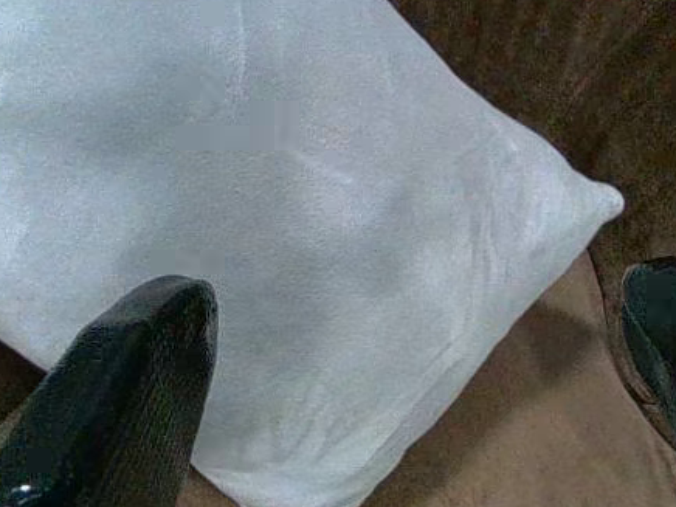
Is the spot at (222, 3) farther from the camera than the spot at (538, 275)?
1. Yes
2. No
2. No
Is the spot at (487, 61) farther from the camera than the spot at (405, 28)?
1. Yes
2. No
1. Yes
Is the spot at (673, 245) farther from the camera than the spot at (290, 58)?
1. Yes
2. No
1. Yes
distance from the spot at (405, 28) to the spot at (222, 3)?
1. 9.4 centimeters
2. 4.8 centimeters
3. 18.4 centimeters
1. 9.4 centimeters
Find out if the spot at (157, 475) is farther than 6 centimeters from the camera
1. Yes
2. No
1. Yes
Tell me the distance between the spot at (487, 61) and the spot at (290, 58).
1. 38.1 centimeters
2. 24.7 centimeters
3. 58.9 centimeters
1. 38.1 centimeters
